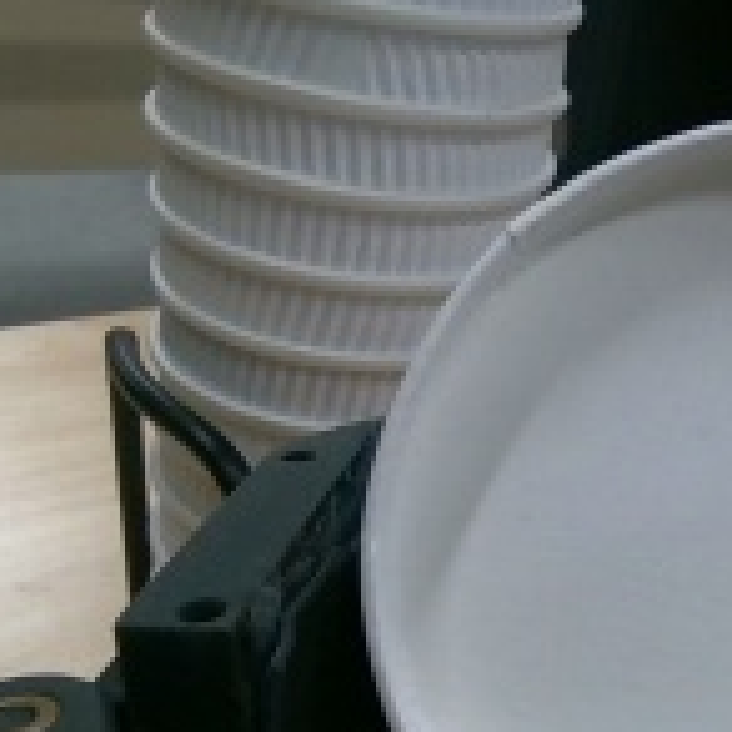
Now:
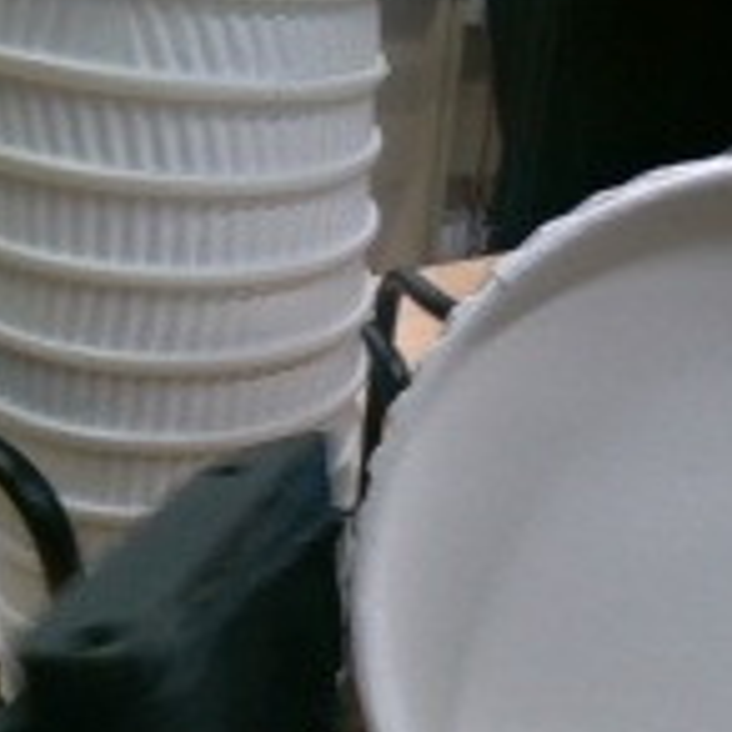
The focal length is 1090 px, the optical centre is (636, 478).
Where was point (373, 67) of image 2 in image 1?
[558, 97]
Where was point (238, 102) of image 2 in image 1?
[450, 129]
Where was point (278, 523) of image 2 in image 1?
on the gripper
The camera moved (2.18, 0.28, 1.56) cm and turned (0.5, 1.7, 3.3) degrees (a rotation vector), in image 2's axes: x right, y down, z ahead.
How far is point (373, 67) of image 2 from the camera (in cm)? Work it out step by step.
Same point in image 1: (558, 97)
Lens distortion: small
Without the rotation = (558, 97) rotated by (-0.5, -1.7, -3.3) degrees = (504, 113)
Shift in x = 504 − 373 = 131 px
Pixels from centre = 504 − 636 = -132 px
Depth = (focal length × move right − pixels from centre × move ahead) / shift = (1090 × 2.18 − (-132) × 1.56) / 131 = (2376.2 − (-205.92)) / 131 = 2582.12 / 131 = 19.7 cm
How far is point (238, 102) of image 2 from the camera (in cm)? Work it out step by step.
Same point in image 1: (450, 129)
Lens distortion: small
Without the rotation = (450, 129) rotated by (-0.5, -1.7, -3.3) degrees = (397, 150)
Shift in x = 397 − 238 = 159 px
Pixels from centre = 397 − 636 = -239 px
Depth = (focal length × move right − pixels from centre × move ahead) / shift = (1090 × 2.18 − (-239) × 1.56) / 159 = (2376.2 − (-372.84)) / 159 = 2749.04 / 159 = 17.3 cm
